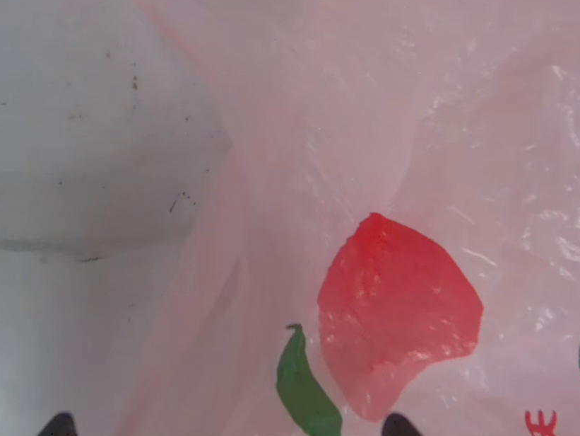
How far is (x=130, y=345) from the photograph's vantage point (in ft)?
0.444

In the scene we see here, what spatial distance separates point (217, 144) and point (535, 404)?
12.9 cm

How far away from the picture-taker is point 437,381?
16.3 centimetres

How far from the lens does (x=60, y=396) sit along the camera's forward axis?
0.128 m

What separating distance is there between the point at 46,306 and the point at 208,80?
7.6 centimetres

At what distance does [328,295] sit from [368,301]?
13 millimetres

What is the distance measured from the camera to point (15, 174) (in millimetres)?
122

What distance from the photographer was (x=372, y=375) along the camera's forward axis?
159 mm

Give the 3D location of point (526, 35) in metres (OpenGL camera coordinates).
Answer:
(0.068, 0.050, -0.143)

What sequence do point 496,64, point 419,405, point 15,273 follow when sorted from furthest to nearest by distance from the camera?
point 419,405 > point 496,64 > point 15,273

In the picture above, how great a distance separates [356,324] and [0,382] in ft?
0.338

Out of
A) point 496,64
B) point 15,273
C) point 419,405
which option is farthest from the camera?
point 419,405

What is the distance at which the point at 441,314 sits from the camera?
0.518 ft

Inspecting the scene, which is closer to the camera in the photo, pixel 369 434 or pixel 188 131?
pixel 188 131

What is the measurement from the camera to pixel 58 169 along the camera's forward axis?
12.6 centimetres

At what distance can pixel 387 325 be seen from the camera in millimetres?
157

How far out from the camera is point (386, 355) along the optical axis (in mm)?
159

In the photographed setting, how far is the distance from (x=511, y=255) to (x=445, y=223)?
23 mm

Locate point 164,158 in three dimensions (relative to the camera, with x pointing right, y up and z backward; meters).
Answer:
(-0.038, 0.016, -0.137)

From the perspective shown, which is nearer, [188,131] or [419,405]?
[188,131]

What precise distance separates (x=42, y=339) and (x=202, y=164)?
6.3cm

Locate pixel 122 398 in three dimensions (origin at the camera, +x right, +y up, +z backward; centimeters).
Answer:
(-4.8, -4.7, -13.5)
